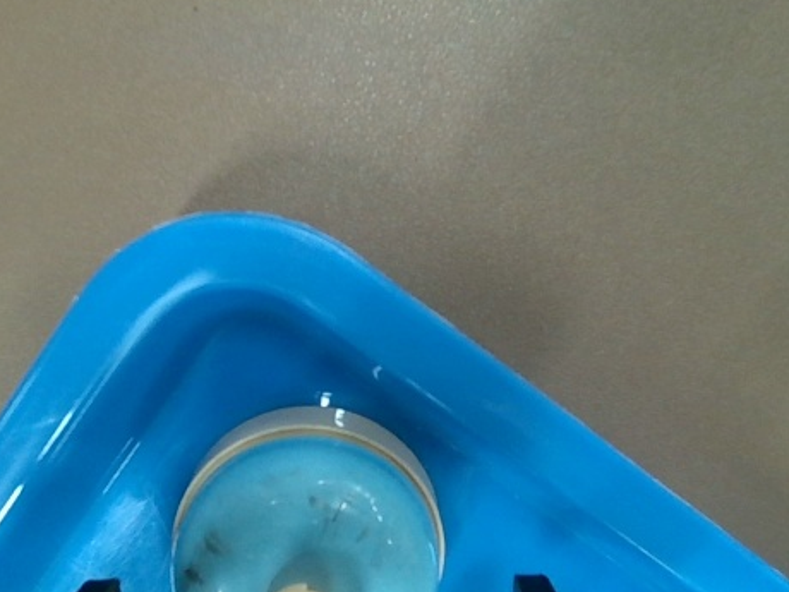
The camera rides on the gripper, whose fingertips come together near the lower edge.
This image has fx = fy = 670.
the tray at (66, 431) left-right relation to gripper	left
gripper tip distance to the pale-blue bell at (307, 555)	0.039 m
